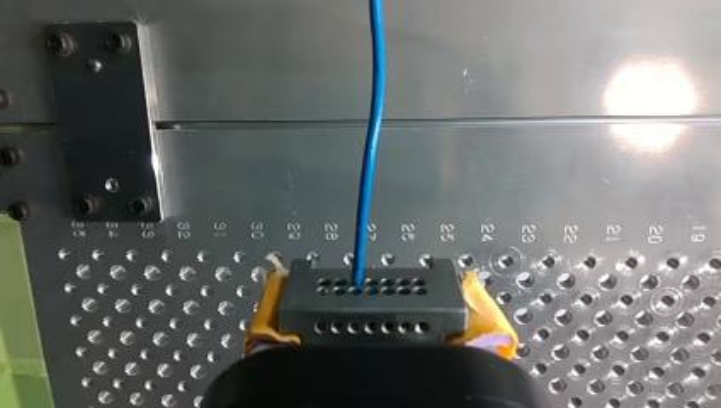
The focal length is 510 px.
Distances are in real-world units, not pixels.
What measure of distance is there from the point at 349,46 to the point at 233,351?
177mm

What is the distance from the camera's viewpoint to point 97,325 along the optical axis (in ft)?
0.968

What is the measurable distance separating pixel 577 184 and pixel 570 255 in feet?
0.120

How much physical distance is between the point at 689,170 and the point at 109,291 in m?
0.306

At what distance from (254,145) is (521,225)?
140 millimetres

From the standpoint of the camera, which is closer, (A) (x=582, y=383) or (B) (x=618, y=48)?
(B) (x=618, y=48)

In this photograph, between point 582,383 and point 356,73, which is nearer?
point 356,73

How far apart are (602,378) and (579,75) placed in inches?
6.20

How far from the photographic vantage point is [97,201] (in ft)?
0.887

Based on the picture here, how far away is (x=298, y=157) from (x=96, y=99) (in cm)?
10.4

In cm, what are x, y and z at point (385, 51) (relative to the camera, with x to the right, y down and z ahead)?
(1.1, -7.8, 24.1)

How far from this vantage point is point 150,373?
0.300 metres

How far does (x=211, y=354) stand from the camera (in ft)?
0.967

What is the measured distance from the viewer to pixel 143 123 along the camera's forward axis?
25.7cm

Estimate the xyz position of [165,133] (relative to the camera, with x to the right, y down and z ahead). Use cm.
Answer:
(-10.0, -4.3, 26.2)

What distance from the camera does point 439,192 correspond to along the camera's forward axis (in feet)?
0.840

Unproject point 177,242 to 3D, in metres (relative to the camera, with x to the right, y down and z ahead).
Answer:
(-0.100, 0.013, 0.277)

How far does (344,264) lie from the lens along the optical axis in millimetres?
271

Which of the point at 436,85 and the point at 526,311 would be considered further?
the point at 526,311

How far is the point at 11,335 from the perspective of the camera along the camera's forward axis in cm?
30.3

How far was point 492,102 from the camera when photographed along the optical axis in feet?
0.795
